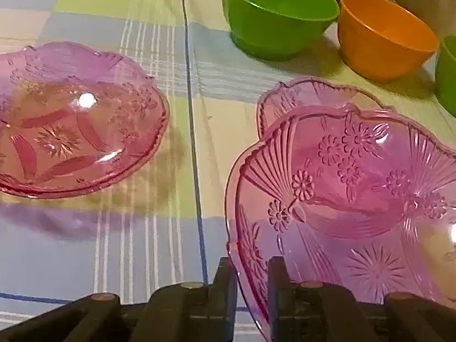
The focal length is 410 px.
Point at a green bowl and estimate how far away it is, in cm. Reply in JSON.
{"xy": [279, 18], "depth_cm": 41.7}
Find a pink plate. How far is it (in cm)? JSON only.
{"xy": [56, 120], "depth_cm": 32.9}
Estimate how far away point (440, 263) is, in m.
0.214
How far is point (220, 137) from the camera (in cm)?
37.3
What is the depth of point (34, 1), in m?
0.448
